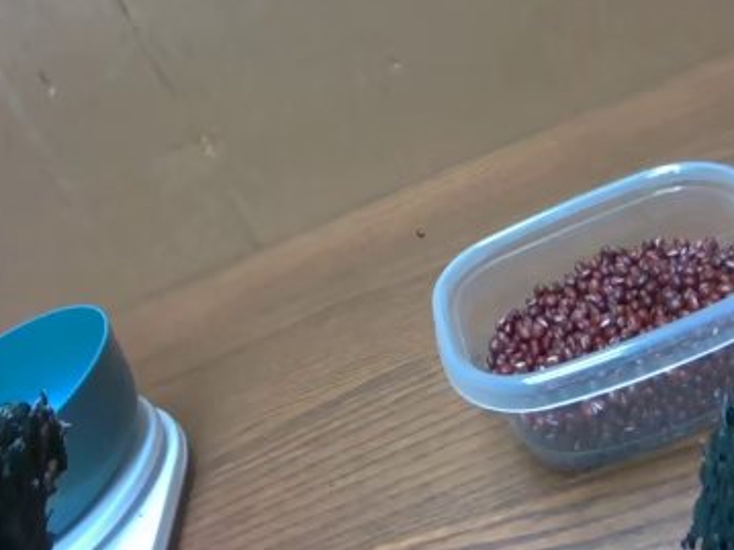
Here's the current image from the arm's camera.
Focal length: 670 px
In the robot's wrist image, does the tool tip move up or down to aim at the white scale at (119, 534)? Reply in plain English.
Camera frame says down.
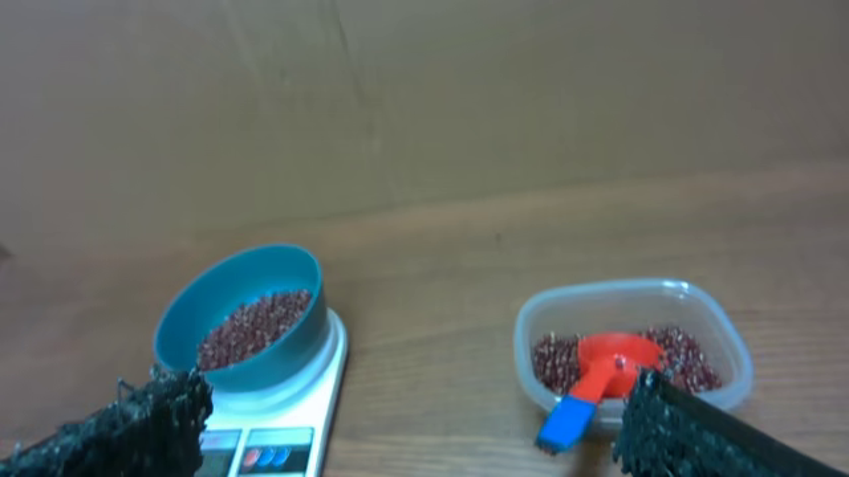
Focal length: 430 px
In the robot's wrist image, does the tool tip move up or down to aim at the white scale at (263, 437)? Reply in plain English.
Camera frame says down.
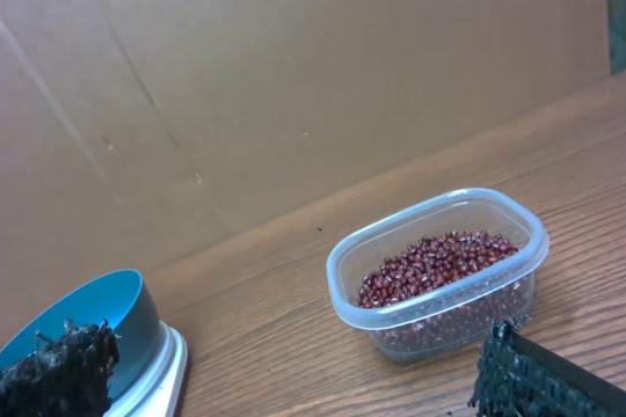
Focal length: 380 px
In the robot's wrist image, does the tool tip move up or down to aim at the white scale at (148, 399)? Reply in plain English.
Camera frame says down.
